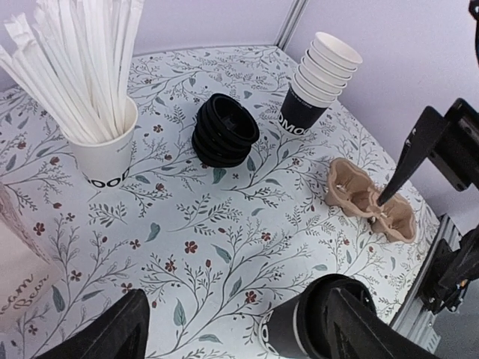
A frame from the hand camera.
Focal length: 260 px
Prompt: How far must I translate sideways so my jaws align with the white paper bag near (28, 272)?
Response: 0.189 meters left.

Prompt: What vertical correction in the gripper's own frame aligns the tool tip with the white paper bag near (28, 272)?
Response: 0.063 meters down.

